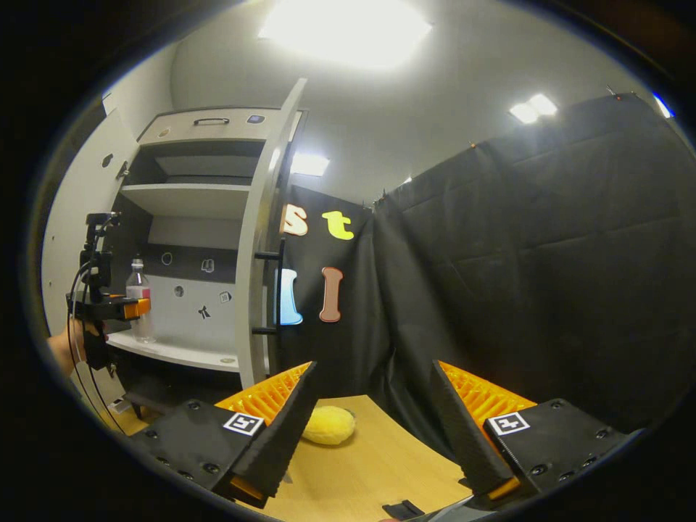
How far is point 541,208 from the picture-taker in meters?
0.57

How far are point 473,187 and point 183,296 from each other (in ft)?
3.98

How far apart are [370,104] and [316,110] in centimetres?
51.7

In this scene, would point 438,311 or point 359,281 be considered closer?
point 438,311

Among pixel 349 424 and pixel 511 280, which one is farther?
pixel 511 280

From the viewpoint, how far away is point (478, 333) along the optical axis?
761 mm

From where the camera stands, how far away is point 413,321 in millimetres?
1063

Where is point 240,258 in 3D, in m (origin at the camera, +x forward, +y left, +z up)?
(0.229, 0.116, 0.004)

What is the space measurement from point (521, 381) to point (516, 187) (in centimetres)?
83.0

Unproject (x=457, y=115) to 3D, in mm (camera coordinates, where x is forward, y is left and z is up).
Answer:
(1753, -1077, 1749)

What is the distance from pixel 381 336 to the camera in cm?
118.1

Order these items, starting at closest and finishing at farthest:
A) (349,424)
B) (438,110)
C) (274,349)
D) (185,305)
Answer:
(274,349) → (349,424) → (185,305) → (438,110)

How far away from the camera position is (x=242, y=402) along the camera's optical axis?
0.09 metres

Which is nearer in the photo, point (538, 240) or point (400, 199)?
point (538, 240)

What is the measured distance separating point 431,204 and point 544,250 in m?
0.62

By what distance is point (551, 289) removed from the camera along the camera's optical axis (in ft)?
1.71

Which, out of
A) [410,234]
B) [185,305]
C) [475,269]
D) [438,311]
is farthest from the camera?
[410,234]

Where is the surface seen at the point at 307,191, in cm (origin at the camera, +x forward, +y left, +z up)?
(135.5, 26.0, 48.9)

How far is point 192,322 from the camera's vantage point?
61.4cm

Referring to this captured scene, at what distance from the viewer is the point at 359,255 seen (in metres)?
1.40

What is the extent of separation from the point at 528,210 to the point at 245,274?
870 millimetres

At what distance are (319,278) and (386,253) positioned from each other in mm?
434

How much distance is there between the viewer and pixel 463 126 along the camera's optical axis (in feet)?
6.02
